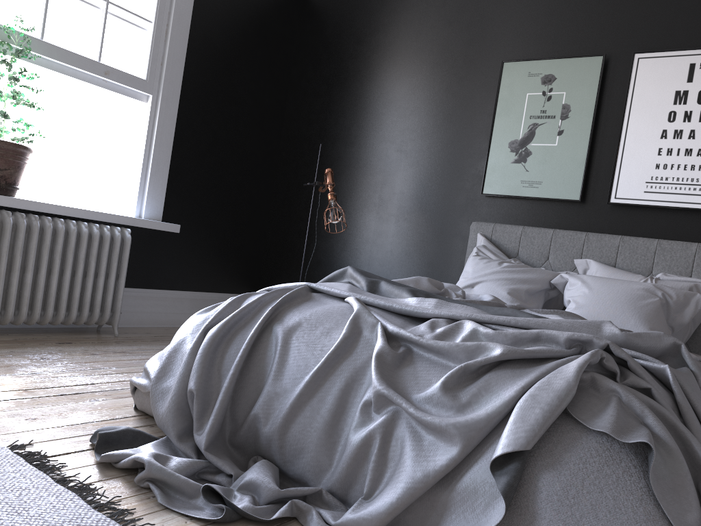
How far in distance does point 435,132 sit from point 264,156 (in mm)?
1824

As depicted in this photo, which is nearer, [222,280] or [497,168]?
[497,168]

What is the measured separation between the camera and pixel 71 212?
427cm

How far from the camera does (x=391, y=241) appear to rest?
212 inches

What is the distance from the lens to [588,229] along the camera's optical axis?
4408mm

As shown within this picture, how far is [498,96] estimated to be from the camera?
4828 mm

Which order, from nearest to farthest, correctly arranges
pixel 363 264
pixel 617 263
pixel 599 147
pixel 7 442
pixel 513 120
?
pixel 7 442, pixel 617 263, pixel 599 147, pixel 513 120, pixel 363 264

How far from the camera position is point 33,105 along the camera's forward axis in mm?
3896

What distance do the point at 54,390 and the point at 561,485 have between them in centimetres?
242

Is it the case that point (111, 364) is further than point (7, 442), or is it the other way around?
point (111, 364)

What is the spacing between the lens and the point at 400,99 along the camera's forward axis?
5428 mm

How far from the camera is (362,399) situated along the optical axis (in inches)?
81.4

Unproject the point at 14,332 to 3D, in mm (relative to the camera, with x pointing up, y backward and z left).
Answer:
(-393, -4160, 2301)

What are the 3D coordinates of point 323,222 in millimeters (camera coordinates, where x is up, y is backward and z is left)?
(503, -5848, 261)

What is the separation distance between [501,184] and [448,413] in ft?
10.6

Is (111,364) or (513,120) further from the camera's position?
(513,120)

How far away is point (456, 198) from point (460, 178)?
0.54 feet

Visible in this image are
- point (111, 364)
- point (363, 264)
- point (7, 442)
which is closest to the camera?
point (7, 442)

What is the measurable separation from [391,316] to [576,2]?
3406 millimetres

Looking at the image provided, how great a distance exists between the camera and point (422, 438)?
1.88 m

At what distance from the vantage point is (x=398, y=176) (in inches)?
212

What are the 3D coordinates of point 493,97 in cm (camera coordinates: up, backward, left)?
(143, -491, -115)

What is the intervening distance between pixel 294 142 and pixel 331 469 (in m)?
4.55
